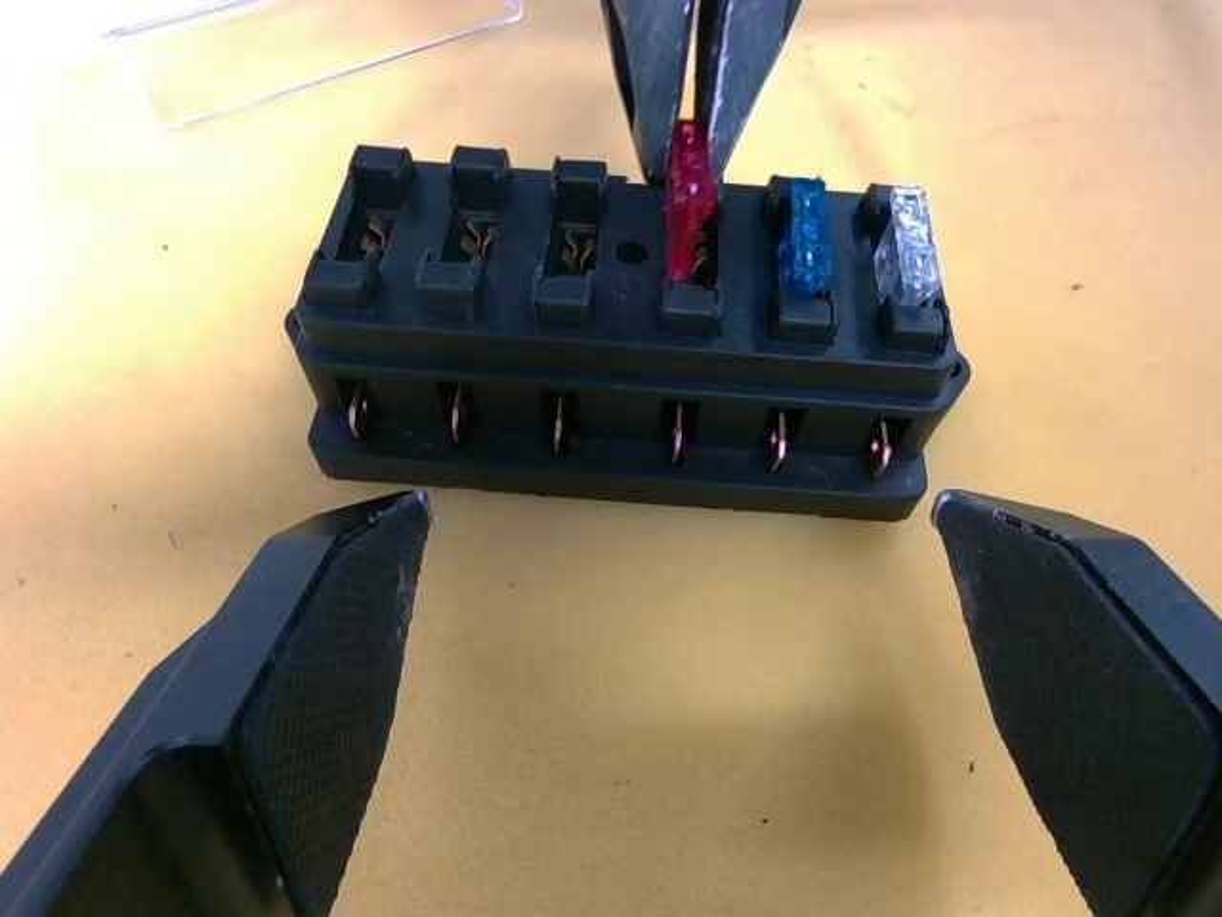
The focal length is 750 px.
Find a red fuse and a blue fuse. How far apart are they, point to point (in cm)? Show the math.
Red fuse: pixel (690, 176), depth ≈ 10.0 cm
Blue fuse: pixel (804, 268), depth ≈ 10.2 cm
Offset in the image plane ≈ 2.0 cm
Depth offset = 10.2 − 10.0 = 0.2 cm
Distance = √(offset in the image plane² + depth offset²) = √(2.0² + 0.2²) = 2.0 cm
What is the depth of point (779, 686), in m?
0.10
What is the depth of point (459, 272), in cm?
10.2
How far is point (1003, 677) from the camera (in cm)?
8.3
